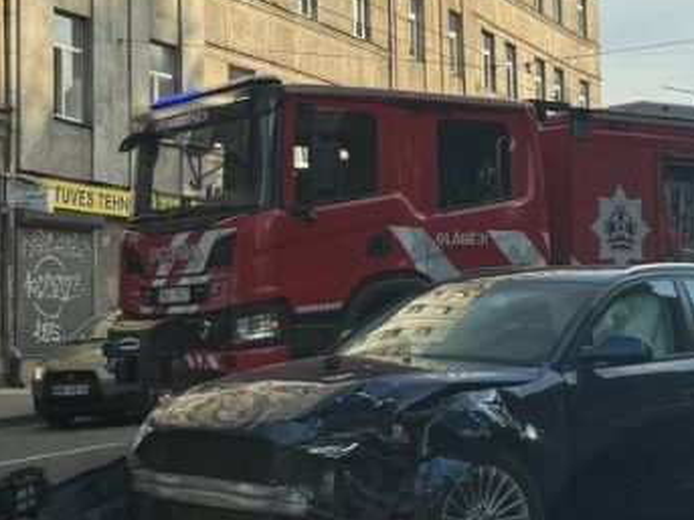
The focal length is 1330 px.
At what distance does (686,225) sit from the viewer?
13196mm

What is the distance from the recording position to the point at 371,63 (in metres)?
33.8

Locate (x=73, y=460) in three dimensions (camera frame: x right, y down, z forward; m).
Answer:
(-2.34, 1.71, 11.35)

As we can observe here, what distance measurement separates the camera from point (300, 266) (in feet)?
34.2

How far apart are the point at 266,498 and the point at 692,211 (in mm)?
8640

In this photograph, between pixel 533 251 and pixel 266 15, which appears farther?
pixel 266 15

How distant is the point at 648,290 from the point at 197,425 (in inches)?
106

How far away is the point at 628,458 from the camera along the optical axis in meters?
6.64

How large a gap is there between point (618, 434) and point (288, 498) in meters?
1.88

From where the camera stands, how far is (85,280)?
23.0 m

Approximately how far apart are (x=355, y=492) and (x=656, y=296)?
2.50 m

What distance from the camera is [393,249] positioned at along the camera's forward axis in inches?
433

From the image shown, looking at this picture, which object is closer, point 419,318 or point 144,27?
point 419,318

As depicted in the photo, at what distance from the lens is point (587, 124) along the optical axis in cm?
1235

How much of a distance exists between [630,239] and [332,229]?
11.3 ft

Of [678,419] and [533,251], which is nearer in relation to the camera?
[678,419]

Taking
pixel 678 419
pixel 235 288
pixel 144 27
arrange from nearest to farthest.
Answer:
pixel 678 419, pixel 235 288, pixel 144 27

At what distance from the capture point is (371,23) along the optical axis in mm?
33969

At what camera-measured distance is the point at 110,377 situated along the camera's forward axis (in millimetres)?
14491

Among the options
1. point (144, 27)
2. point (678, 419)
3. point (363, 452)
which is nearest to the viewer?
point (363, 452)

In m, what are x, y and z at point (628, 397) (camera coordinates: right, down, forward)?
(1.39, 0.68, 6.70)

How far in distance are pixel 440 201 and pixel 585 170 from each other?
1.74 metres

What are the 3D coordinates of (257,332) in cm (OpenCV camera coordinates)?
(-69, 56, 1022)
